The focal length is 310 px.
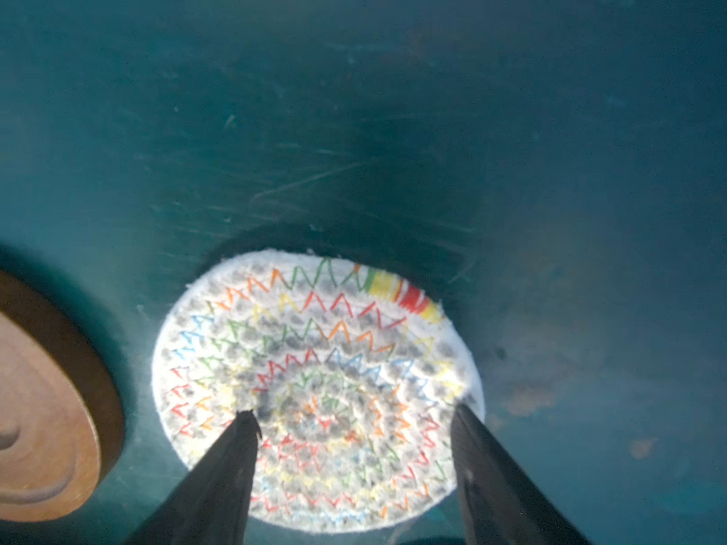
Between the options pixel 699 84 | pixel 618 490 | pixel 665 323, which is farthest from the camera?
pixel 618 490

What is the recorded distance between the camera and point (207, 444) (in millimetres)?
105

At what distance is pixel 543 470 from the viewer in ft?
0.36

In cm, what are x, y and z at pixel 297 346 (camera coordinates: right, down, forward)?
(-1.9, 2.0, 8.9)

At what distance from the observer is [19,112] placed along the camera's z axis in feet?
0.24

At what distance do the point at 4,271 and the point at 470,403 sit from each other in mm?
150

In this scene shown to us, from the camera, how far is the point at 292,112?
0.237 feet

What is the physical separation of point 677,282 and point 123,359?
0.547ft

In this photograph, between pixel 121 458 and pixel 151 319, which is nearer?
pixel 151 319

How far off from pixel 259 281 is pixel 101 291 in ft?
0.19

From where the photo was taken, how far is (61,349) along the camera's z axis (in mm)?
94

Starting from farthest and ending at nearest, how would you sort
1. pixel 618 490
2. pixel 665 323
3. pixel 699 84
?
pixel 618 490 → pixel 665 323 → pixel 699 84

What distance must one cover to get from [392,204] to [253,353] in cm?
5.7

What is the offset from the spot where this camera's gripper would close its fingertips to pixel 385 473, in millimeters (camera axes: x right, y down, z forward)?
(14, 18, 9)

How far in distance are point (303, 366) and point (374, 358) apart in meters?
0.02

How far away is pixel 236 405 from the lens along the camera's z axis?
98 mm

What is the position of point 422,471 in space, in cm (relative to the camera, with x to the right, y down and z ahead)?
(1.9, 6.0, 10.5)

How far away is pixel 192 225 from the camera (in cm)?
8.4

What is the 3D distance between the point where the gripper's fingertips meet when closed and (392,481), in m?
0.03

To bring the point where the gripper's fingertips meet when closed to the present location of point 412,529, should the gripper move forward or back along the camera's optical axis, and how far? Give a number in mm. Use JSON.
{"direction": "forward", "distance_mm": 31}

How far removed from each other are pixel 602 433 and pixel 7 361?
0.19 m

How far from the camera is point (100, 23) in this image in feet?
0.22

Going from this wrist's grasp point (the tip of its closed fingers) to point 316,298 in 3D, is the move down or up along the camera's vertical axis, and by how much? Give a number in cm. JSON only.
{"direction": "up", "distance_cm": 3.8}

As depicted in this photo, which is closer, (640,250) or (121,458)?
(640,250)

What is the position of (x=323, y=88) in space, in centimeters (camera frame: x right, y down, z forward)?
(-1.0, -4.1, 7.0)

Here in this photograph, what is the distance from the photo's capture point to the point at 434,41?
0.07m
